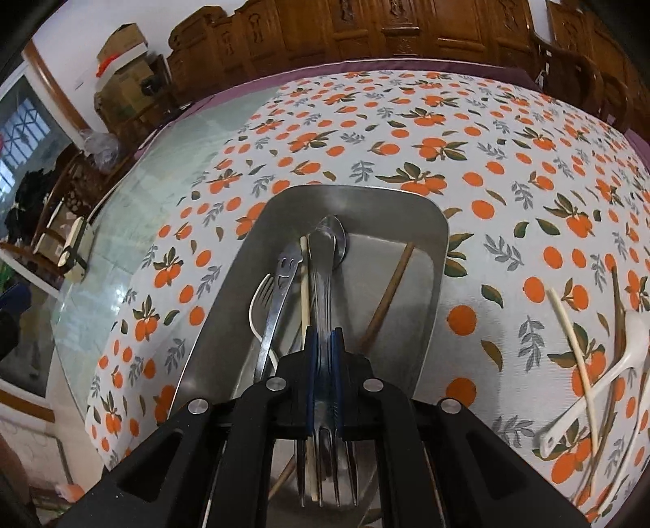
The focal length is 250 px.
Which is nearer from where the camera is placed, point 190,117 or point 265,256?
point 265,256

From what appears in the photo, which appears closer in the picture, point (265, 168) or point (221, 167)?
point (265, 168)

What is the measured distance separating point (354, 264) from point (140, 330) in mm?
250

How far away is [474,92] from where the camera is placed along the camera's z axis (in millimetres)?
280

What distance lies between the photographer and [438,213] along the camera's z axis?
0.427 feet

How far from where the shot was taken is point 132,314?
0.803ft

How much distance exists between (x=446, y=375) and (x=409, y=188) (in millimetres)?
163

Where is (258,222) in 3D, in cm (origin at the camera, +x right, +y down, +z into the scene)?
(-4.5, -3.6, 16.6)

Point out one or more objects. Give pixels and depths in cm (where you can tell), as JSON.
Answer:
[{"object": "smiley-handled spoon", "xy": [280, 280], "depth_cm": 18.0}, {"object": "steel tray", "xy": [431, 284], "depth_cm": 16.4}, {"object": "white spoon", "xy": [633, 347]}, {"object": "pale chopstick", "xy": [577, 349]}, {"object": "brown chopstick", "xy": [390, 293], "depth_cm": 16.9}, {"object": "metal fork", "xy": [323, 276], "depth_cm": 14.8}]

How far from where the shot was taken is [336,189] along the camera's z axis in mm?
164

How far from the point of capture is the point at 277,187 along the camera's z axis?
10.34 inches

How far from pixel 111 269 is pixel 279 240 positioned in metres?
0.372

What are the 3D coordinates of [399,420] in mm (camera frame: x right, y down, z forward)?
(22, 43, 61)

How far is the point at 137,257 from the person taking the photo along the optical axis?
1.003 feet

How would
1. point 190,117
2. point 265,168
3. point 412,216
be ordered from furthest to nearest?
point 190,117
point 265,168
point 412,216

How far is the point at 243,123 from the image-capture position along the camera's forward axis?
1.346 ft

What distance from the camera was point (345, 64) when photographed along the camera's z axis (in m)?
0.769

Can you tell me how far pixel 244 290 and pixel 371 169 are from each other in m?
0.173
